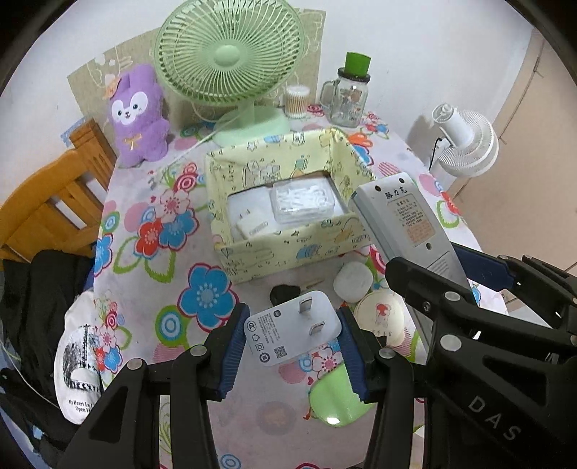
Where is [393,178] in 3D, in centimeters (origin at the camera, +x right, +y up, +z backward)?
(6.4, 4.6, -12.3)

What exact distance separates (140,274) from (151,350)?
0.117 m

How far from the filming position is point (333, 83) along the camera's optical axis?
38.7cm

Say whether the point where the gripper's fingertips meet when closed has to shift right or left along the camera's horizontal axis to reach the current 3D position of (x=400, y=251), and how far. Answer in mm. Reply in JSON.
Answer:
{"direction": "right", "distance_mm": 60}

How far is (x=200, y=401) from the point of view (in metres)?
0.051

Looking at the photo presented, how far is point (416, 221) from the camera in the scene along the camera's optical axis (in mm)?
116

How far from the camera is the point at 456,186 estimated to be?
108.8 centimetres

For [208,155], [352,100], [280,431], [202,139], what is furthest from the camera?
[202,139]

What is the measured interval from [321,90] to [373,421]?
0.713 metres

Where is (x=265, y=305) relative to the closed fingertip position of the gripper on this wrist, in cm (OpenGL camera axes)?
(-3.1, -3.4, -14.4)

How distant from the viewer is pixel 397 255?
0.363ft

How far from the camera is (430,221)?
0.117 metres

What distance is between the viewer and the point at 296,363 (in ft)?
0.799

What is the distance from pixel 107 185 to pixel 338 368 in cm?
67.3

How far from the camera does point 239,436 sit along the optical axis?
0.643 feet

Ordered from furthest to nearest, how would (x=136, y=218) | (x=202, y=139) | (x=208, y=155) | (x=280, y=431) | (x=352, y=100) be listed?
(x=202, y=139), (x=352, y=100), (x=136, y=218), (x=208, y=155), (x=280, y=431)

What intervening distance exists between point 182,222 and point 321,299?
0.967 ft

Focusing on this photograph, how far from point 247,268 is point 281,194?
0.429 ft

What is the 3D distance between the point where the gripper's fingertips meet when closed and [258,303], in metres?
0.154

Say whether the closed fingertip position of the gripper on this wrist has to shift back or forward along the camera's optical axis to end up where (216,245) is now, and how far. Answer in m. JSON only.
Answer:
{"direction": "forward", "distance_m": 0.069}

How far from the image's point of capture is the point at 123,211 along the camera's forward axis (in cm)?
33.2

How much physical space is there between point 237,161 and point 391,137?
0.406m

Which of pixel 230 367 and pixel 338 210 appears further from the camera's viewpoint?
pixel 338 210

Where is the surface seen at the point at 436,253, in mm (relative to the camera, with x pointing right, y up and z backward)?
(87, -1, -112)

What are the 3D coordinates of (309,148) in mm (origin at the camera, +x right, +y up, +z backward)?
(28, 153, -302)

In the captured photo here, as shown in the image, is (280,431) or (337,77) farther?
(337,77)

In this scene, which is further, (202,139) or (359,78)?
(202,139)
